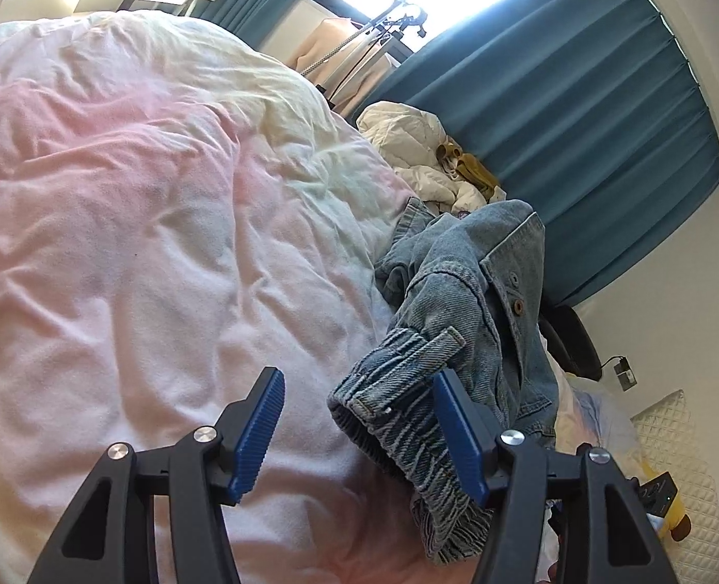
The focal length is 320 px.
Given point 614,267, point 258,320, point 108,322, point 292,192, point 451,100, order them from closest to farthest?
point 108,322
point 258,320
point 292,192
point 451,100
point 614,267

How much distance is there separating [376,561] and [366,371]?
0.445 ft

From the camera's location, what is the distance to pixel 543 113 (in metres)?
1.16

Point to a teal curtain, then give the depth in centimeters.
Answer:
(590, 148), 118.6 centimeters

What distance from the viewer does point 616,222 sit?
1373 millimetres

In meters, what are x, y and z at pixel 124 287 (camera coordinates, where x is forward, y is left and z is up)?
(0.132, 0.122, 0.003)

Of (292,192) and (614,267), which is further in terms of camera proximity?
(614,267)

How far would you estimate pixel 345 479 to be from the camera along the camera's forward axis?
0.17m

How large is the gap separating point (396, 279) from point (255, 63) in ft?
1.30

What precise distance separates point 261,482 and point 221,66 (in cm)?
46.6

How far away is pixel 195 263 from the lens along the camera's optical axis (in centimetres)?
17.6

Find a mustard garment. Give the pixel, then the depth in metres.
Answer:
(466, 163), 1.056 metres

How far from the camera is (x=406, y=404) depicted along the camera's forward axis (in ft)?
0.46

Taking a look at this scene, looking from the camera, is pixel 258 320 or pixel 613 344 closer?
pixel 258 320

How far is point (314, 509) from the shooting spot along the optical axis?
0.468ft

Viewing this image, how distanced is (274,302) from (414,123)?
108.2 centimetres

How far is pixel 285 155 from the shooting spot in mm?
326

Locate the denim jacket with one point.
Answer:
(466, 292)

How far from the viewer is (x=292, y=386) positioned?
0.595 feet

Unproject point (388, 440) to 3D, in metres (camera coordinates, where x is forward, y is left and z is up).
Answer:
(0.135, -0.014, -0.069)

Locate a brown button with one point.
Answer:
(517, 306)
